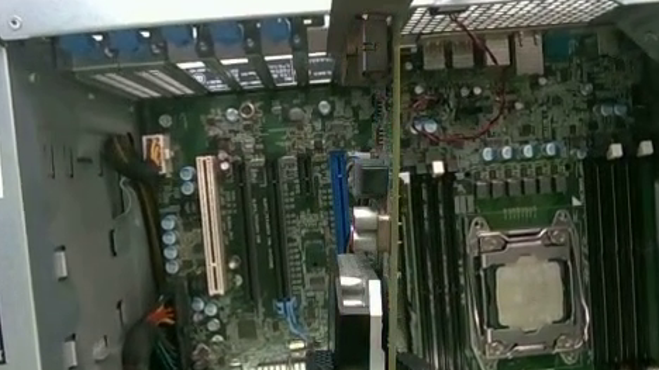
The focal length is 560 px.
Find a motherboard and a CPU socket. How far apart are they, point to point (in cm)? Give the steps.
Motherboard: at (527, 311), depth ≈ 35.6 cm
CPU socket: at (524, 276), depth ≈ 35.5 cm
Offset across the image ≈ 2.3 cm
Depth offset = 35.6 - 35.5 = 0.1 cm
Distance = √(offset across the image² + depth offset²) = √(2.3² + 0.1²) = 2.3 cm
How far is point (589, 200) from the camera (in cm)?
35.9
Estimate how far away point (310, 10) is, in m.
0.20
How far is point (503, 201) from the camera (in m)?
0.36
